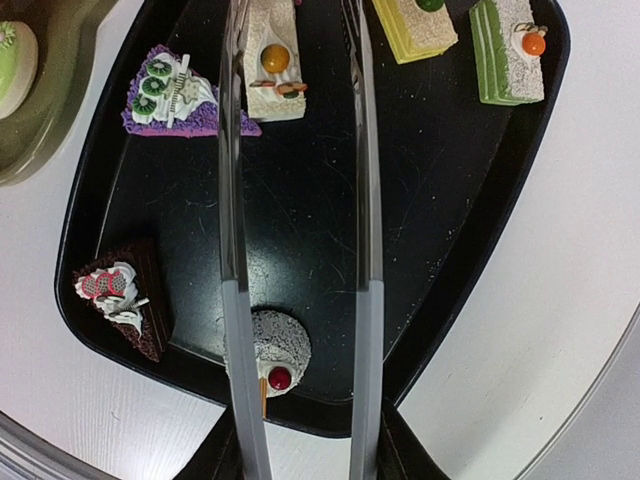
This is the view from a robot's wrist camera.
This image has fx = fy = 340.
For the tool to point directly at the black tray at <456, 154>, does it move up or down in the camera picture?
Answer: To line up on the black tray at <456, 154>, the camera view shows the gripper should go up.
How far ahead of your fingertips is the chocolate wedge cake at <121, 284>, counting only the way the gripper faces?
Answer: In the gripper's forward direction, the gap from the tips to the chocolate wedge cake at <121, 284> measures 7.8 cm.
Could you work out how far sideways the hand needs to shift to line up with the chocolate wedge cake at <121, 284>?
Answer: The horizontal offset in the image from the tool tip to the chocolate wedge cake at <121, 284> is 10.1 cm to the left.
Determine whether the black tray at <456, 154> is positioned to the right of the gripper in the frame. Yes or no?
Answer: Yes
Pick whichever of the yellow cake at <421, 34> and the green layered cake at <507, 39> is closer to the fingertips.
Answer: Relative to the fingertips, the closer of the yellow cake at <421, 34> and the green layered cake at <507, 39> is the yellow cake.
tcp to the black tray at <456, 154> along the approach axis, how far
Answer: The axial distance from the jaws to the black tray at <456, 154> is 13.7 cm.
